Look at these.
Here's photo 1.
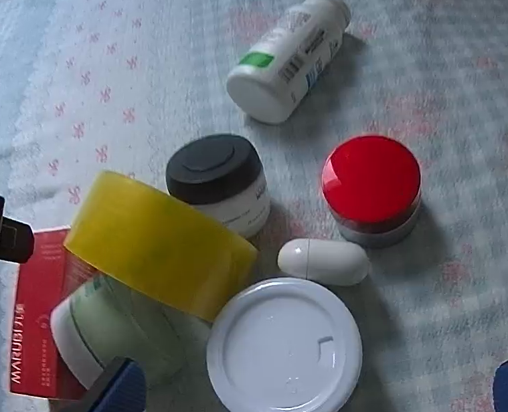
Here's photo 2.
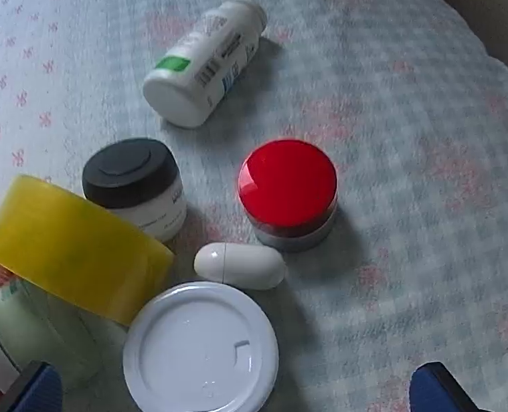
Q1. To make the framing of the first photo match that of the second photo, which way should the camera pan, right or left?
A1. right

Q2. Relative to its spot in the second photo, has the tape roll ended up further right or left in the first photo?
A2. right

